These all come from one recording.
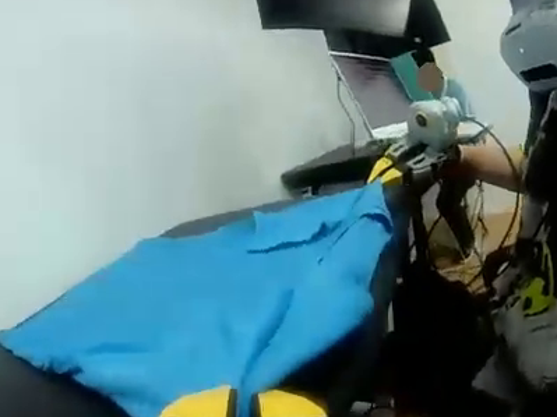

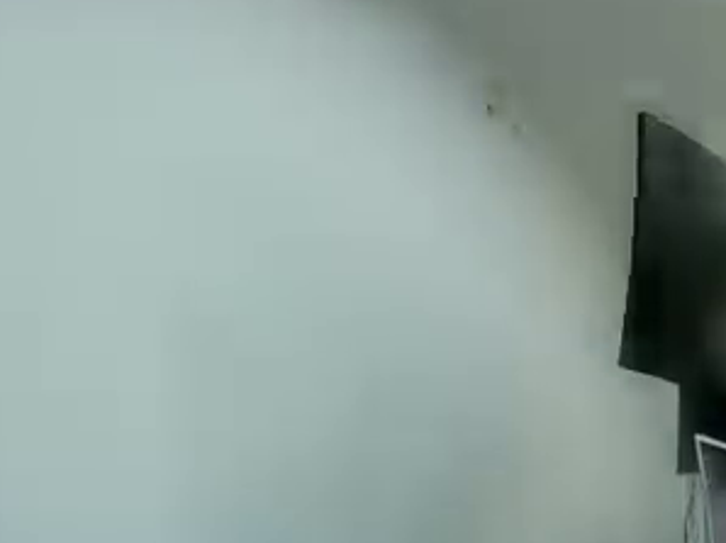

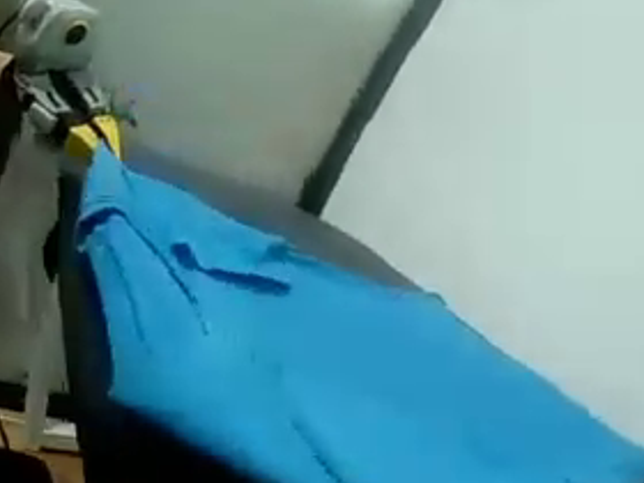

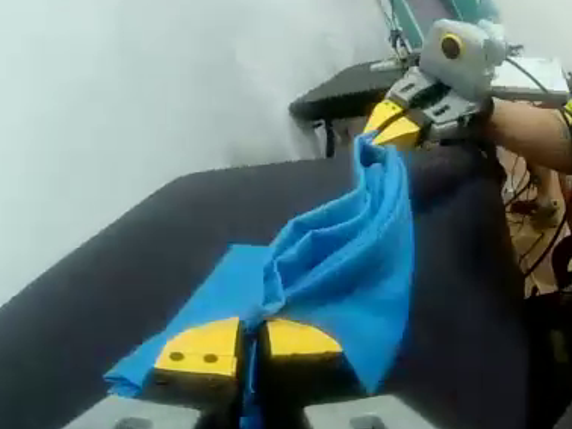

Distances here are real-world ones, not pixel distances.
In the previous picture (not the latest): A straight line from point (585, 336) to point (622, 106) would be 0.424 m long.
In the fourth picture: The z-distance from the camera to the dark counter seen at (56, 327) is 0.324 m.
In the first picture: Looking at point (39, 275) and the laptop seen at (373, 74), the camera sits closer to point (39, 275).
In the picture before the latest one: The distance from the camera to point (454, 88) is 1.068 m.
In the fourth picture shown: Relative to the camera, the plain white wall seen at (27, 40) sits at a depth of 0.402 m.
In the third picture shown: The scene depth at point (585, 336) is 0.679 m.
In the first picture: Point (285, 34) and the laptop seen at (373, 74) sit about 1.524 m from each other.
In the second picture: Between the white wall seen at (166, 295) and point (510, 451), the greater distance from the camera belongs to point (510, 451).
